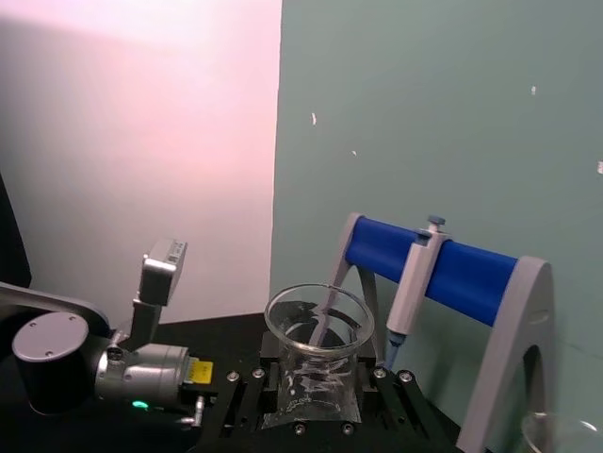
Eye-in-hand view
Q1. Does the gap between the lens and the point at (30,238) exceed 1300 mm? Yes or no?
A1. No.

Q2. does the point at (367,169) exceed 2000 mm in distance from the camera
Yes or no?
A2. No.

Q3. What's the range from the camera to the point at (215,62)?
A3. About 957 mm.

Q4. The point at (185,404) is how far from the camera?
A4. It's roughly 349 mm from the lens.

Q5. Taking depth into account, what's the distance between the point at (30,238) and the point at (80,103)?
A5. It comes to 344 mm.

